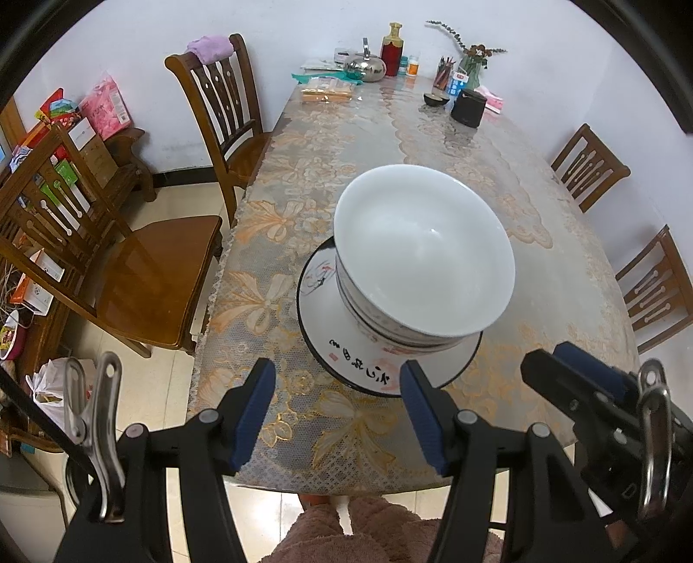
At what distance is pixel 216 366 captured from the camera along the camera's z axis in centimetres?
24.1

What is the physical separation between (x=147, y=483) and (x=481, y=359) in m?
0.308

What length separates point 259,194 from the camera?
1.184ft

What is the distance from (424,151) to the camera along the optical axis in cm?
46.3

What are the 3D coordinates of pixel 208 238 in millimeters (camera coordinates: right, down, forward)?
(-373, -166, 699)

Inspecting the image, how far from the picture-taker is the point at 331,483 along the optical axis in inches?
7.72

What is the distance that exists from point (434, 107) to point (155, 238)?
0.973 metres

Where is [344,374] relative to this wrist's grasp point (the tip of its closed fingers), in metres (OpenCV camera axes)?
(0.007, 0.027, 0.071)

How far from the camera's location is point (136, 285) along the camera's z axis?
0.617 meters

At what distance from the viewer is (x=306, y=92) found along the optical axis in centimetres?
53.0

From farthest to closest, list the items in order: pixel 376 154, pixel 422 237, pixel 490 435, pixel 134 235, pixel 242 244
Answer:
pixel 134 235 > pixel 376 154 > pixel 242 244 > pixel 422 237 > pixel 490 435

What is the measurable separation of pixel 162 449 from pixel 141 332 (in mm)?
679

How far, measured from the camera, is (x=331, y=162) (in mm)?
409

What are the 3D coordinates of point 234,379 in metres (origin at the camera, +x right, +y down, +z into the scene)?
(-0.100, 0.082, 0.237)

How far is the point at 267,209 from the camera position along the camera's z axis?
34.6 cm

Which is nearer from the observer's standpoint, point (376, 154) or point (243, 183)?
point (376, 154)

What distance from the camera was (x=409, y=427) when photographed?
22.6cm

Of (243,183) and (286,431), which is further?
(243,183)

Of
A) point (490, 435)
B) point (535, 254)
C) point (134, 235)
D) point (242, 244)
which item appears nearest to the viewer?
point (490, 435)

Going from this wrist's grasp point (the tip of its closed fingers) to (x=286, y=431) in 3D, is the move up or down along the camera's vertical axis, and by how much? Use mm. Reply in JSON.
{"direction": "down", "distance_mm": 91}

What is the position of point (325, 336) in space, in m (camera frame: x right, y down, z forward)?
(-0.009, 0.037, 0.233)

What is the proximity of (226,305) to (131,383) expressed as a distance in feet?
3.479

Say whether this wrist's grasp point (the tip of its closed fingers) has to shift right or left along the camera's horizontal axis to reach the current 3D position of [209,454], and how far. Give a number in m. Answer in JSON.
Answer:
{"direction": "left", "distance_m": 0.035}

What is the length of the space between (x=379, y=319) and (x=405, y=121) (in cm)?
59.9

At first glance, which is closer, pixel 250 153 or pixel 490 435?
pixel 490 435

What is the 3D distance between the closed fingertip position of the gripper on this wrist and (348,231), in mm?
79

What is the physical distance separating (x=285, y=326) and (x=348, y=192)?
15.8cm
